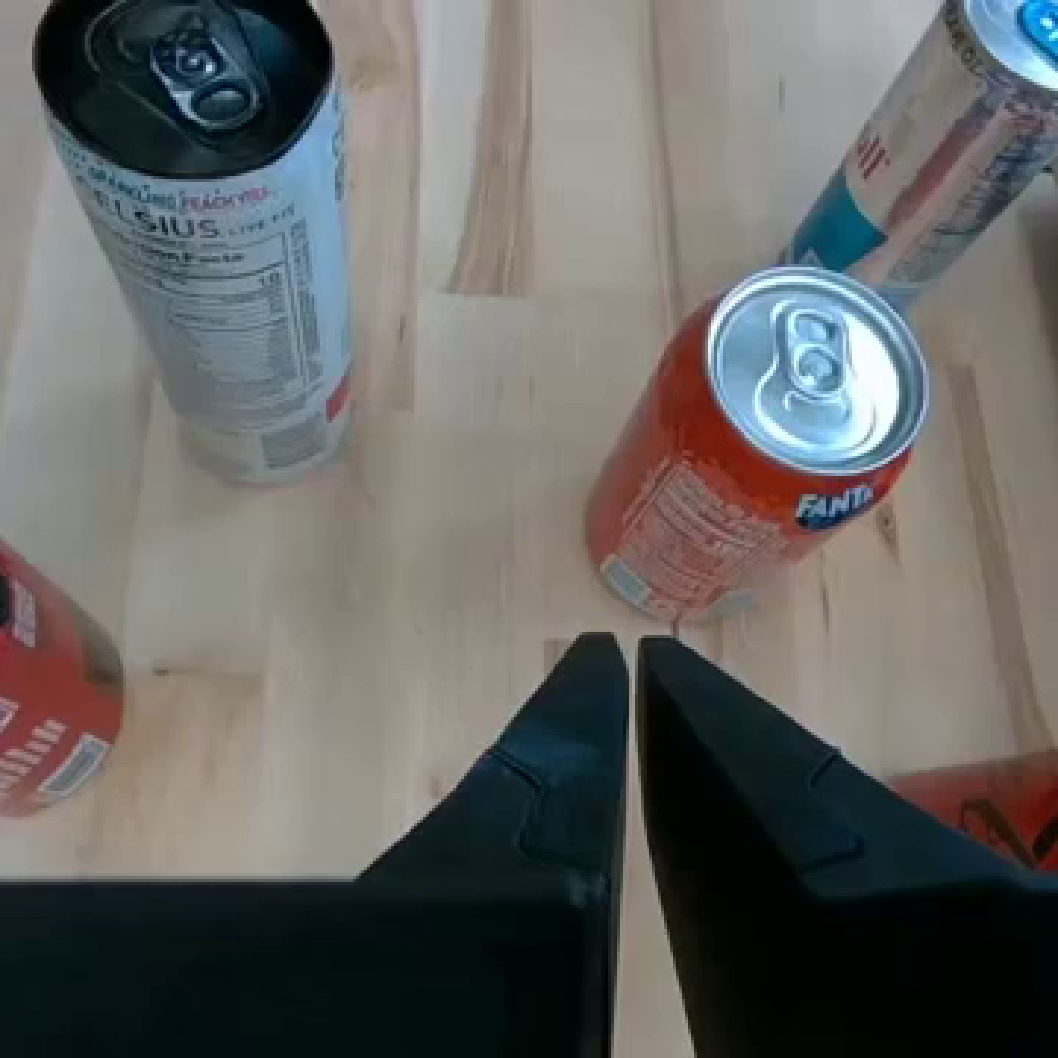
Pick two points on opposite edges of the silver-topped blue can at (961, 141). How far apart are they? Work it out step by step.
Physical size ~ 5.0 cm
Edges: (894, 83), (1021, 193)
Size in pixels = sqrt((1021 - 894)**2 + (193 - 83)**2) = 168 px
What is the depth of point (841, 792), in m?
0.068
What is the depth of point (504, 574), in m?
0.318
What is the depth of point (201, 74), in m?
0.181
